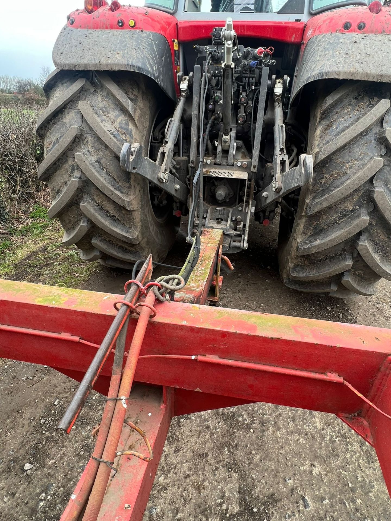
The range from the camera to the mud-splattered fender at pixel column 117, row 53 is two hundred twenty-five centimetres.
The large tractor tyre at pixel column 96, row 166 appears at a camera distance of two hundred thirty-five centimetres.
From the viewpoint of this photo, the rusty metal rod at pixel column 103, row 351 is one hundred eighteen centimetres away.
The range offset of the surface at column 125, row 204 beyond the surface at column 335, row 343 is one hundred thirteen centimetres.
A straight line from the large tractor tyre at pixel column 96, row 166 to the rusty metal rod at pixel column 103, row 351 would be one hundred forty-eight centimetres long.
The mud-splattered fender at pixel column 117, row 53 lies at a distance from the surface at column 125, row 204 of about eighty-six centimetres.
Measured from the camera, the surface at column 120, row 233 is two hundred fifty-six centimetres away.
